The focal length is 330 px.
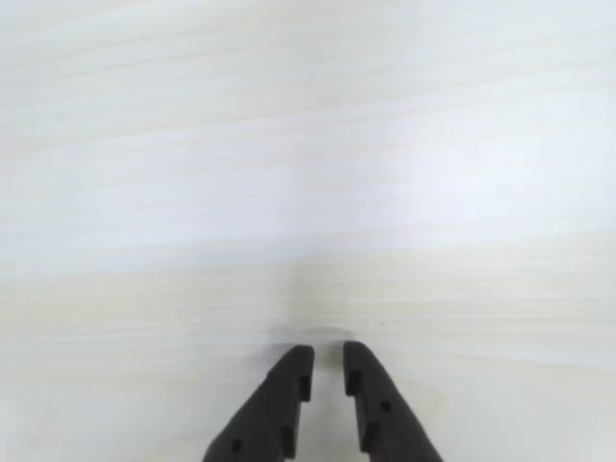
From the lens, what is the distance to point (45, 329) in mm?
142

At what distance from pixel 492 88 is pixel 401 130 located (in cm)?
3.4

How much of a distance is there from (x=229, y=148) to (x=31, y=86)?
9.3cm

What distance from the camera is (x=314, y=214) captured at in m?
0.125

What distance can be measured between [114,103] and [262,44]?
0.065m

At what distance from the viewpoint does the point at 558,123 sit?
0.377ft

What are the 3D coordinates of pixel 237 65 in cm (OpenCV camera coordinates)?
(-1.7, -7.2, 12.9)

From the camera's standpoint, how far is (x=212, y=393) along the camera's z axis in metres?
0.132

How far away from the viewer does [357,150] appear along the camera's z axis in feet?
0.403

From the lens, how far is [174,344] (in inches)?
5.26

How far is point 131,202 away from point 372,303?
103mm

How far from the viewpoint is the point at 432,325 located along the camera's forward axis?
0.120 metres

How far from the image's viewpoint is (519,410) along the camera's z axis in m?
0.116

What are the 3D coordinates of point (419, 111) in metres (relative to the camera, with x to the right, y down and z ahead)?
(0.049, -0.051, 0.120)

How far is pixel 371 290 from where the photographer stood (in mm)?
123

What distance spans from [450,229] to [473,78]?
53 millimetres

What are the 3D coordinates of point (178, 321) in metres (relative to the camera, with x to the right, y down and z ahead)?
(-0.041, 0.028, 0.133)

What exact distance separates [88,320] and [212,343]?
5.4cm
